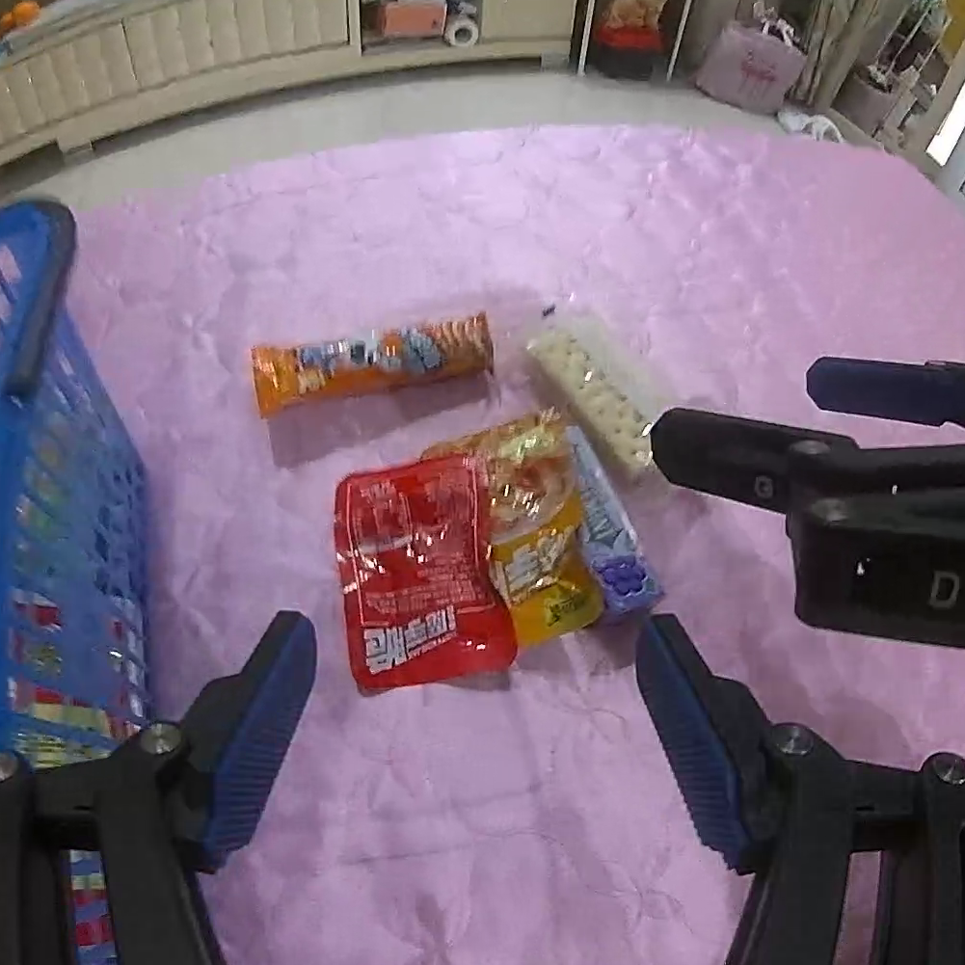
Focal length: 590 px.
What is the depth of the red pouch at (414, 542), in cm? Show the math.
Real size ≈ 8.1 cm
Endpoints: (401, 467), (438, 679)
Size in pixels = √((438 - 401)² + (679 - 467)²) = 215 px
Distance from the camera = focal length × real size / size in pixels = 590 × 8.1 / 215 = 22.2 cm
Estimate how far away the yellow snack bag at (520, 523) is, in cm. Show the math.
Real size ≈ 8.2 cm
Endpoints: (490, 429), (556, 636)
Size in pixels = √((556 - 490)² + (636 - 429)²) = 217 px
Distance from the camera = focal length × real size / size in pixels = 590 × 8.2 / 217 = 22.3 cm
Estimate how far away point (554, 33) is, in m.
1.279
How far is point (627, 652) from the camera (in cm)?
21.0
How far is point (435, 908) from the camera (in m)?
0.160
